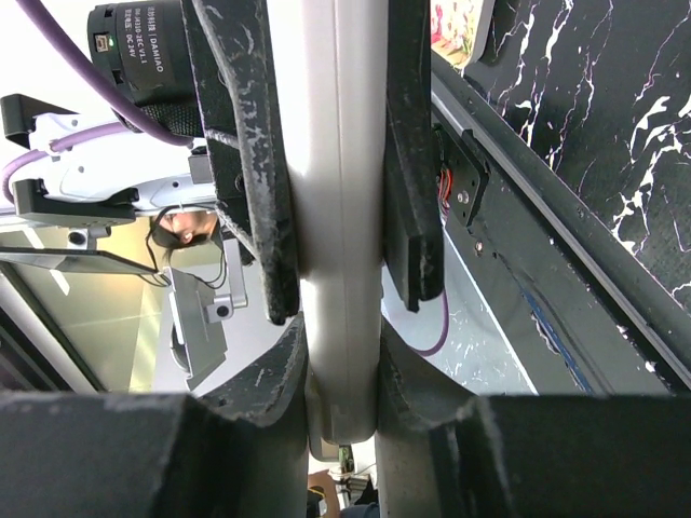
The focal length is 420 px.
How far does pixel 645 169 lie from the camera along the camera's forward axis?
24.5 centimetres

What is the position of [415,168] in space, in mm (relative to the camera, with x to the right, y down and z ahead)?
(11, -15, 69)

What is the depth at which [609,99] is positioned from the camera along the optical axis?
263mm

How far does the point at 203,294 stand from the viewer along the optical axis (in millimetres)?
835

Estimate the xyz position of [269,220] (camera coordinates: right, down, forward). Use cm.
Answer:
(-1.2, -0.7, 6.5)

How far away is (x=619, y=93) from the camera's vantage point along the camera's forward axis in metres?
0.256

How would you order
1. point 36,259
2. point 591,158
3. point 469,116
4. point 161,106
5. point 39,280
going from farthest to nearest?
point 39,280 → point 36,259 → point 469,116 → point 591,158 → point 161,106

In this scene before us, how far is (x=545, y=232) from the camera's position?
13.43 inches

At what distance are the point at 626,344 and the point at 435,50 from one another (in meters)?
0.352

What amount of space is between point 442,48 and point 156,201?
33.9cm

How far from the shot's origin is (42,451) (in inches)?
1.22

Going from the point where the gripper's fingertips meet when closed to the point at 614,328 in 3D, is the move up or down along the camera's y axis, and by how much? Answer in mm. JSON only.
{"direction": "down", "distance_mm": 24}

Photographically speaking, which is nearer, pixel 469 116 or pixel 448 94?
pixel 469 116

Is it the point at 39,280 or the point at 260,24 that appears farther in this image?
the point at 39,280

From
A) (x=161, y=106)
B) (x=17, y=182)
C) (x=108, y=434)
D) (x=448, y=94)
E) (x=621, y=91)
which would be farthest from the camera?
(x=448, y=94)

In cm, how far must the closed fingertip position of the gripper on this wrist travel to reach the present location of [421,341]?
54.5

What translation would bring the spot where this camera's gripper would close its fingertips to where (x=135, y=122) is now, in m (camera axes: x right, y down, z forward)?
(-0.093, -0.082, 0.035)

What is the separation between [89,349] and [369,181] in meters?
3.819

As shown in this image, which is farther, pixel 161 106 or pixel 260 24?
pixel 161 106

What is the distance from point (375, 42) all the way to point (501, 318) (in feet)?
1.292

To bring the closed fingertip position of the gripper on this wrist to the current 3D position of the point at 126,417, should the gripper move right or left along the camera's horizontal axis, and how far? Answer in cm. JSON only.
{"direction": "left", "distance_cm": 1.6}

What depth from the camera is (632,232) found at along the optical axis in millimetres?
260

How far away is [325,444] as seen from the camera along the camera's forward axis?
4.61 inches

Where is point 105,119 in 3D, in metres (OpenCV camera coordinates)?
(-0.177, -0.104, 0.302)

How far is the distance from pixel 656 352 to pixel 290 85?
0.285m

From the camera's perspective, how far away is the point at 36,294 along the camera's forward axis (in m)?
3.036

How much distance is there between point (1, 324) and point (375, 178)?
3689 mm
